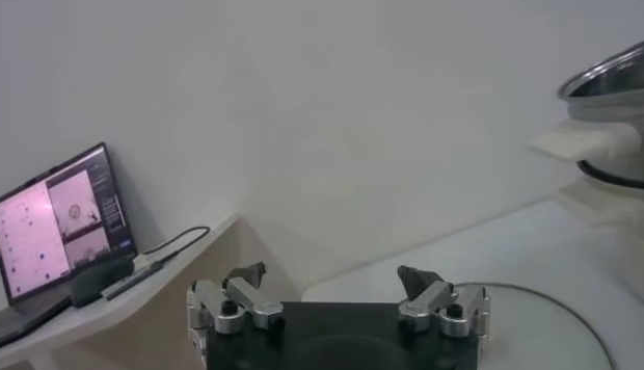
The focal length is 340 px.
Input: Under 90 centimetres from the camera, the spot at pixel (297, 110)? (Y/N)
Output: Y
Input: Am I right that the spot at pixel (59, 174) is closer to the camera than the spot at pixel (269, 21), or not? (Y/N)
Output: N
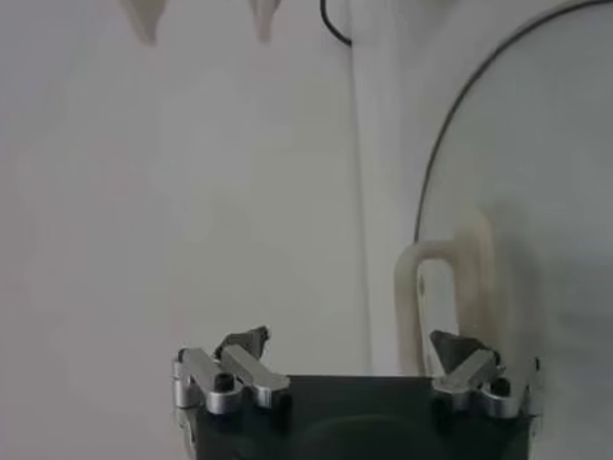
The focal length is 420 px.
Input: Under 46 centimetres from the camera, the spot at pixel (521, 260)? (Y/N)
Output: Y
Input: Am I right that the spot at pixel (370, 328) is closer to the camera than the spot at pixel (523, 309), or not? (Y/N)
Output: N
